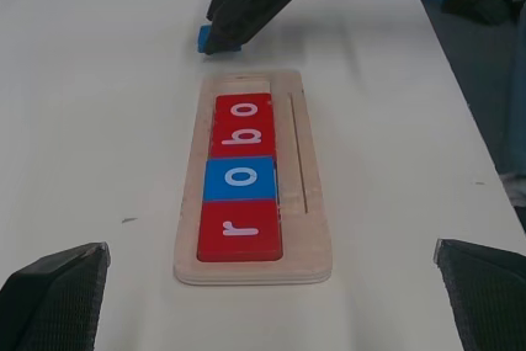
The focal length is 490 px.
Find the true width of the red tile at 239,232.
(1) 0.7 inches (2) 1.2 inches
2
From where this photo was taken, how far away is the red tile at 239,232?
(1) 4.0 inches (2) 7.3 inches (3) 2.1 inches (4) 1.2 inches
2
